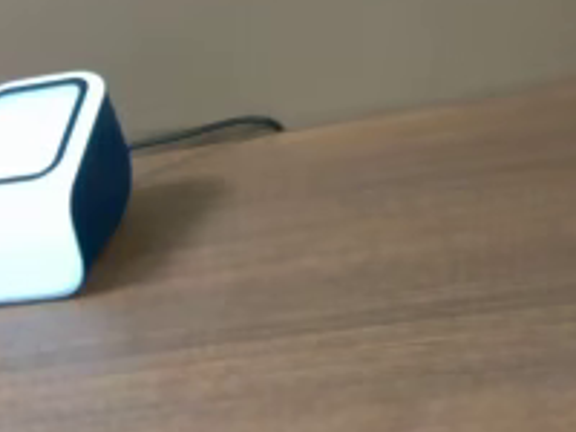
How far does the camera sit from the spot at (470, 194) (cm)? 50.6 cm
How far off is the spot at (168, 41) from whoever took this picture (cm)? 62.0 cm
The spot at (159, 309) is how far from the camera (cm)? 48.7 cm
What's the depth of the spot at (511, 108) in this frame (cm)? 58.5 cm
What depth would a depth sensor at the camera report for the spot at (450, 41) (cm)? 59.4 cm
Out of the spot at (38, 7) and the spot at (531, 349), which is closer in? the spot at (531, 349)
